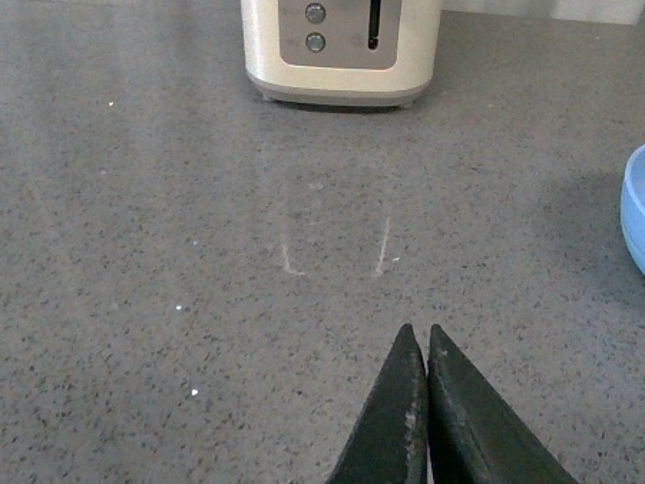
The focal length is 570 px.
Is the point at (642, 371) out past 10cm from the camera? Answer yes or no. yes
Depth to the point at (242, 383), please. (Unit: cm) Its depth is about 28.4cm.
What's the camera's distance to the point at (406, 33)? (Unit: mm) 413mm, roughly.
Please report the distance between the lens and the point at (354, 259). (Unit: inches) Estimated at 14.1in.
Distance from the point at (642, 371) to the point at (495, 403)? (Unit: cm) That's roughly 25.7cm.
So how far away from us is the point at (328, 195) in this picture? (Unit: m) Roughly 0.410m from the viewpoint.
